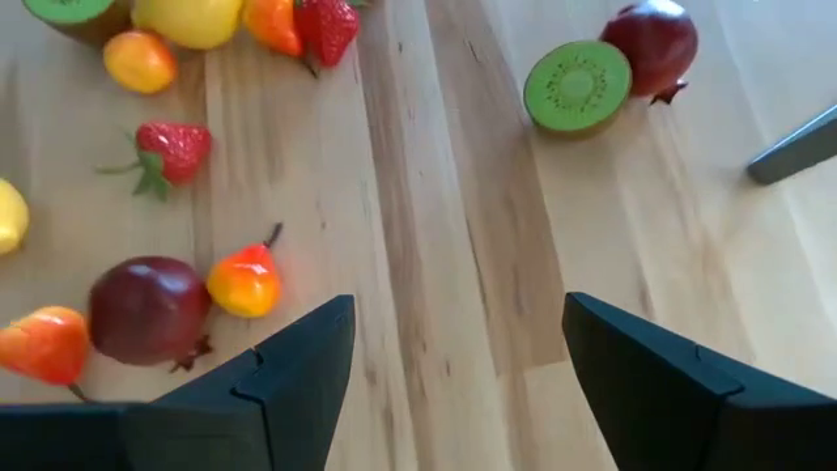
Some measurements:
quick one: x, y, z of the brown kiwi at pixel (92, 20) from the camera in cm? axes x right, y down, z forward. (-16.8, -10.7, 21.0)
